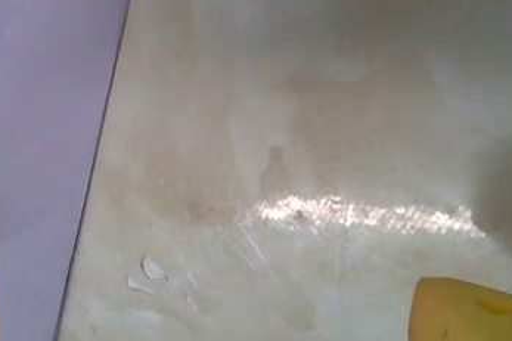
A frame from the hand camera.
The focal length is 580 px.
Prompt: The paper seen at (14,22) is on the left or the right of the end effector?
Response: left

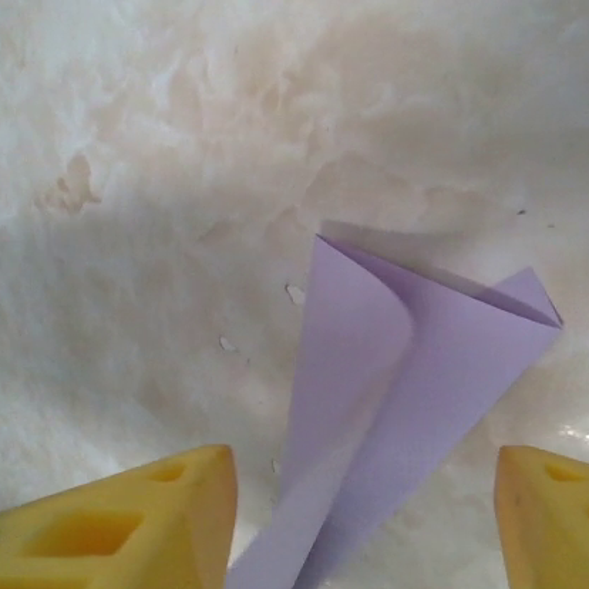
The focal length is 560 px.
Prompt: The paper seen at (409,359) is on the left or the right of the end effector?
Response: right

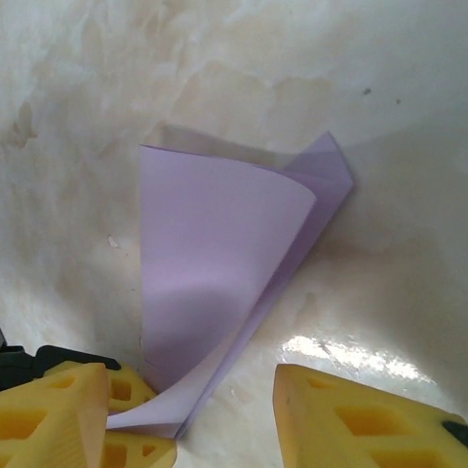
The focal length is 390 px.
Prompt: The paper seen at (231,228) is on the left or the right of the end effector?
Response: right

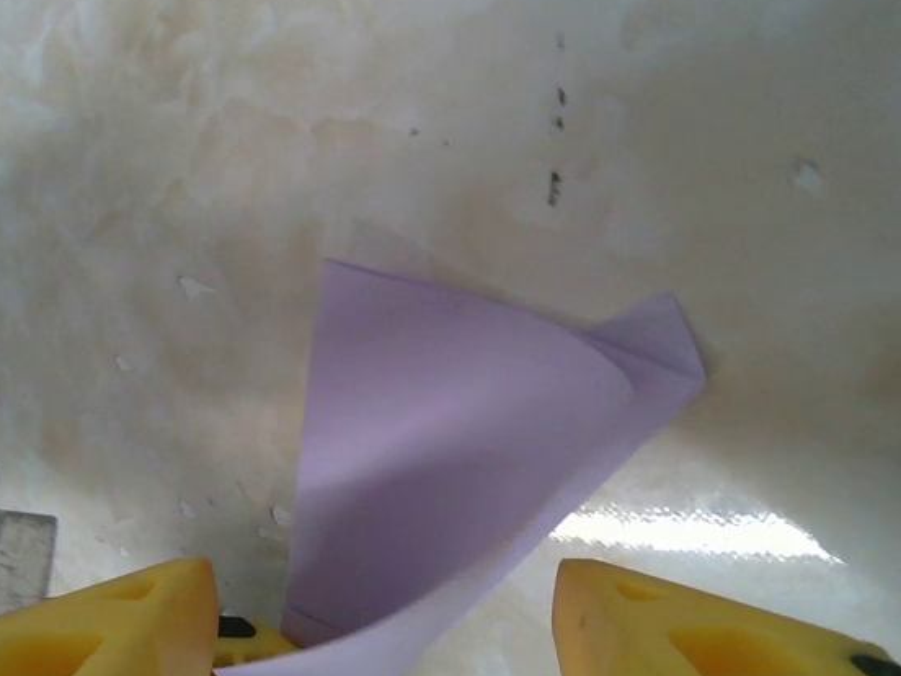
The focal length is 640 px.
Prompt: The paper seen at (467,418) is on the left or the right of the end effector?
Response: right

